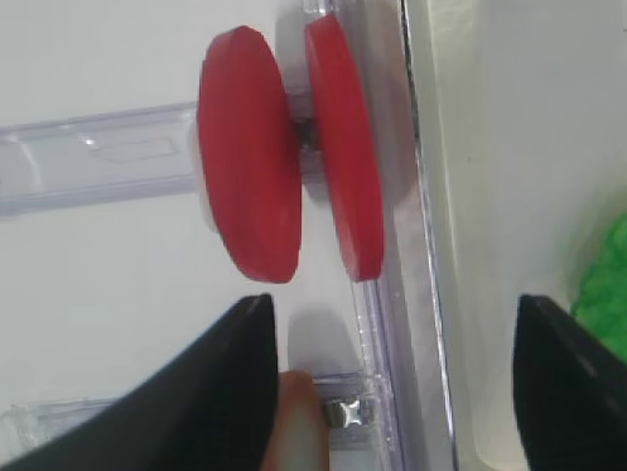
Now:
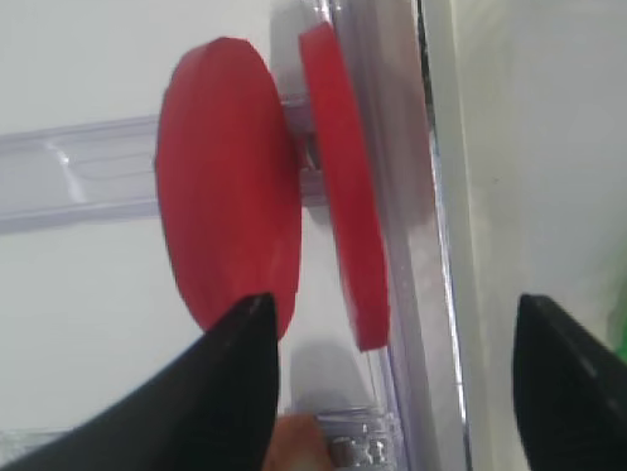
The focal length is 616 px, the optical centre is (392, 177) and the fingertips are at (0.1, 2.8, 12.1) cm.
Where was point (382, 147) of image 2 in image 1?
[371, 132]
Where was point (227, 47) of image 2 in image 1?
[246, 36]
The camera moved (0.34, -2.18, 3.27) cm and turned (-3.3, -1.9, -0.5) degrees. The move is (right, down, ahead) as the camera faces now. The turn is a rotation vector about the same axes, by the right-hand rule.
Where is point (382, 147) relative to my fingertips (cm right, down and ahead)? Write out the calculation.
Match in image 1: (371, 132)
Lens distortion: small
Corrected for the turn = (371, 132) rotated by (3.3, 1.9, 0.5) degrees = (392, 96)
Parallax in y = 96 - 147 = -51 px
Pixels from centre = 96 - 177 = -81 px
Depth = (focal length · move down - pixels from centre · move ahead) / parallax = (616 · (-2.18) - (-81) · 3.27) / (-51) = (-1342.88 - (-264.87)) / (-51) = -1078.01 / (-51) = 21.1 cm
Right of the camera = (x - centre x) · depth / focal length = (382 - 392) · 21.1 / 616 = -0.3 cm
Down from the camera = (y - centre y) · depth / focal length = (147 - 177) · 21.1 / 616 = -1.0 cm
Offset = (right, down, depth) - fingertips = (-0.3, -1.0, 21.1) - (0.1, 2.8, 12.1) = (-0.4, -3.8, 9.0) cm
Between the fingers? no
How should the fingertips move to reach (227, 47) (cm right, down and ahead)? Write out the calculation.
Match in image 1: (246, 36)
Lens distortion: small
Corrected for the turn = (246, 36) rotated by (3.3, 1.9, 0.5) degrees = (267, -2)
Parallax in y = -2 - 47 = -49 px
Pixels from centre = -2 - 177 = -179 px
Depth = (focal length · move down - pixels from centre · move ahead) / parallax = (616 · (-2.18) - (-179) · 3.27) / (-49) = (-1342.88 - (-585.33)) / (-49) = -757.55 / (-49) = 15.5 cm
Right of the camera = (x - centre x) · depth / focal length = (227 - 392) · 15.5 / 616 = -4.2 cm
Down from the camera = (y - centre y) · depth / focal length = (47 - 177) · 15.5 / 616 = -3.3 cm
Offset = (right, down, depth) - fingertips = (-4.2, -3.3, 15.5) - (0.1, 2.8, 12.1) = (-4.3, -6.1, 3.4) cm
Between the fingers? no
